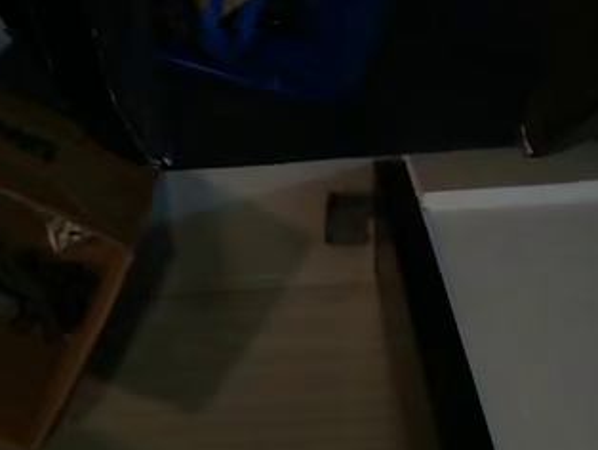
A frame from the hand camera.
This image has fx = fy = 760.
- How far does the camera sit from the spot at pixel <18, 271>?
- 0.738 metres
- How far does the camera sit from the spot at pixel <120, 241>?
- 0.611 metres
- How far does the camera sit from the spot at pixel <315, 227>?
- 0.791 metres
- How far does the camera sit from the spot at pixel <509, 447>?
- 0.447 metres
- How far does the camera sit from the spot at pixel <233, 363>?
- 0.869 metres
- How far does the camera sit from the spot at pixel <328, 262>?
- 0.810 metres
